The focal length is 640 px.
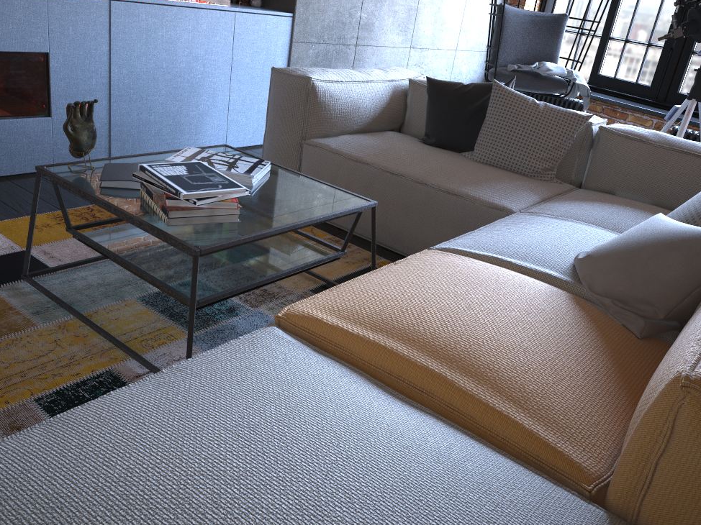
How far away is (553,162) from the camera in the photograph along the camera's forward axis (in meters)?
2.88

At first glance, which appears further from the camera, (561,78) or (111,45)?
(561,78)

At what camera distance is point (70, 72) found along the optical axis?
3039mm

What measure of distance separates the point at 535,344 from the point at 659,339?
16.5 inches

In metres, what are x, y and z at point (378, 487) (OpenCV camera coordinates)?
(0.04, 0.33, 0.92)

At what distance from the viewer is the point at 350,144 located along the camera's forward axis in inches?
118

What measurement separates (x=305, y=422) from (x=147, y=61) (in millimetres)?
2811

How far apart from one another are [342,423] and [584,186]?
232 centimetres

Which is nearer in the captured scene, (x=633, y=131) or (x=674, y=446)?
(x=674, y=446)

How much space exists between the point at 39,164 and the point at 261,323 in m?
1.69

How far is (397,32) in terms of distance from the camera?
16.1 ft

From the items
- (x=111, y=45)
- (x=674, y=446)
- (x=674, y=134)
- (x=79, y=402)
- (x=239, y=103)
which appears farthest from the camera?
(x=674, y=134)

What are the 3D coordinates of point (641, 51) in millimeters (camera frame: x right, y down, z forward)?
(17751, -12878, 38756)

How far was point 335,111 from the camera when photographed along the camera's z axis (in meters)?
3.05

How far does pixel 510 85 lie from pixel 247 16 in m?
1.66

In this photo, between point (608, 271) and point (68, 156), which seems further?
point (68, 156)

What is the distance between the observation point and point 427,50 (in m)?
5.33

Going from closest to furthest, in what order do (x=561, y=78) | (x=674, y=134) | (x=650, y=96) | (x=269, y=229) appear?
(x=269, y=229)
(x=561, y=78)
(x=674, y=134)
(x=650, y=96)

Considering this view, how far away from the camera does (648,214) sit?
8.12ft

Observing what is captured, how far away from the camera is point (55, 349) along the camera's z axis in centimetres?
179

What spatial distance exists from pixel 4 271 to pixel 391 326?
147 cm

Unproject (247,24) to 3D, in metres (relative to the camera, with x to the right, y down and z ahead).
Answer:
(-0.60, -1.40, 3.76)

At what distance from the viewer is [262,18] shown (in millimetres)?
3832
